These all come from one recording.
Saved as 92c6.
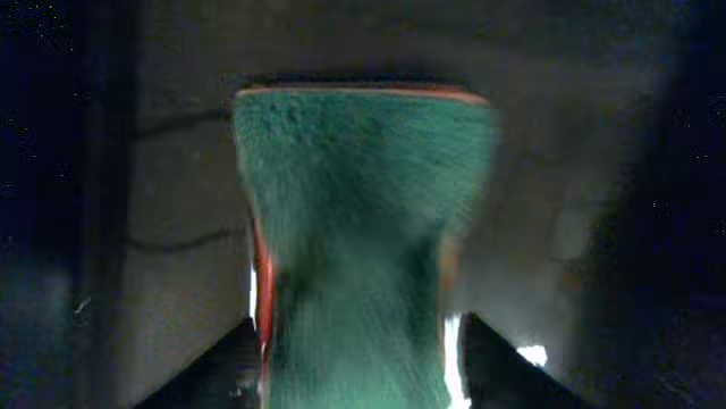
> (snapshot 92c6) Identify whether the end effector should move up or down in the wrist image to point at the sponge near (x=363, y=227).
Up, in the camera frame.
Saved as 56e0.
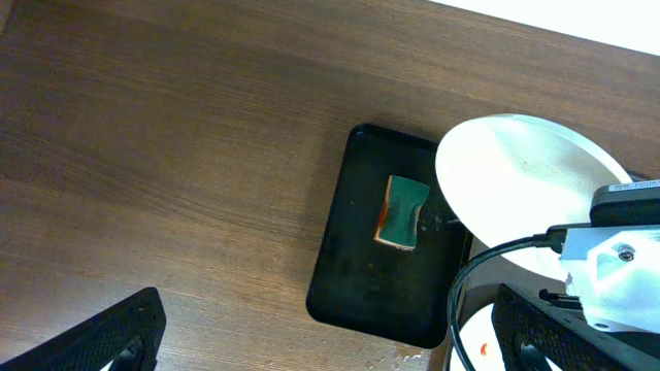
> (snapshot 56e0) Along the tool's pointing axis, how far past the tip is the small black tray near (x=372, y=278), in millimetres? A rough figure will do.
295 millimeters from the fingertips.
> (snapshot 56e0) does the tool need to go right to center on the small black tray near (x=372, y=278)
Yes
